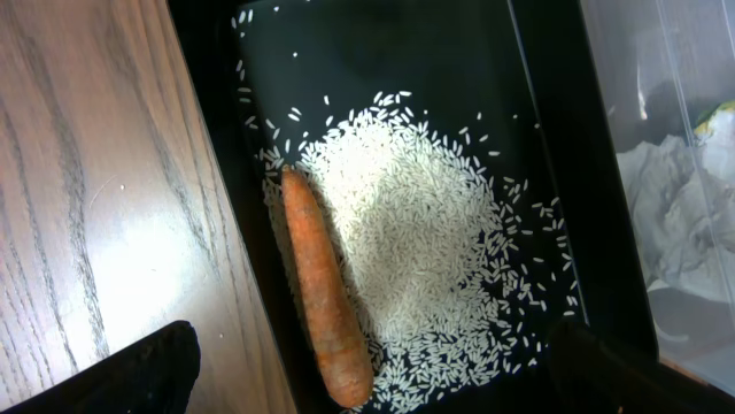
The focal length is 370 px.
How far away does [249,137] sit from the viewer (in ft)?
0.662

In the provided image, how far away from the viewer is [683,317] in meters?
0.241

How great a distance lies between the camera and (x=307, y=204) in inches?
7.51

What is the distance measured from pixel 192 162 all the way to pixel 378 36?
12.2cm

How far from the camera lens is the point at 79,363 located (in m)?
0.196

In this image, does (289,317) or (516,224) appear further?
(516,224)

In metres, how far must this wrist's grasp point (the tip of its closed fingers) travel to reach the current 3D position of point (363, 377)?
0.109

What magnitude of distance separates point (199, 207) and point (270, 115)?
62mm

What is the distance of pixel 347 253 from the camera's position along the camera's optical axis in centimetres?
21.0

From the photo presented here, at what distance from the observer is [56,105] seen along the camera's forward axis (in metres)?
0.188

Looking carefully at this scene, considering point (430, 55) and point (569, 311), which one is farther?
point (569, 311)

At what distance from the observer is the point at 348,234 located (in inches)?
8.21

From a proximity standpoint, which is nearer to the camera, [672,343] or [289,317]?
[289,317]

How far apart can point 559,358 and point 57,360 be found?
0.240 meters

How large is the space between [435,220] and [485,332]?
76 millimetres

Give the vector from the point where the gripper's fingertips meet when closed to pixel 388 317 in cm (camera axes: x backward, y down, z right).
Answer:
(-11.9, 2.9, 1.1)

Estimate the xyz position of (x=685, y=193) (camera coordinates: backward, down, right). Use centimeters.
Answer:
(-19.6, -0.8, 16.6)

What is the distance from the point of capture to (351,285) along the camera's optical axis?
212 millimetres

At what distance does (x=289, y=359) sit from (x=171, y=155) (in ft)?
0.399

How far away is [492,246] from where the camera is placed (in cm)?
22.1

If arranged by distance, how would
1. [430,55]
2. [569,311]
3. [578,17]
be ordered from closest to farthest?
[578,17], [430,55], [569,311]

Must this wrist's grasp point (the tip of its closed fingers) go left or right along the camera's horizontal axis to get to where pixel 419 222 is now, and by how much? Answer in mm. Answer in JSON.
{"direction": "right", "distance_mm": 29}

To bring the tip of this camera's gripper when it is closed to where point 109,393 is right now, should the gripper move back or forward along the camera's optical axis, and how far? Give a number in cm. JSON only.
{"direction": "back", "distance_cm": 2.7}

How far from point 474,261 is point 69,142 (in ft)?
0.748

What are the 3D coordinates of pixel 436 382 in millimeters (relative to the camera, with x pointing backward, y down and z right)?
(-222, 104, 39)

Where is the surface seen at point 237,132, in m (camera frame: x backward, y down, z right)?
(-0.194, -0.039, -0.070)

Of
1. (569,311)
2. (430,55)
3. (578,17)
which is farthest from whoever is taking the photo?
(569,311)
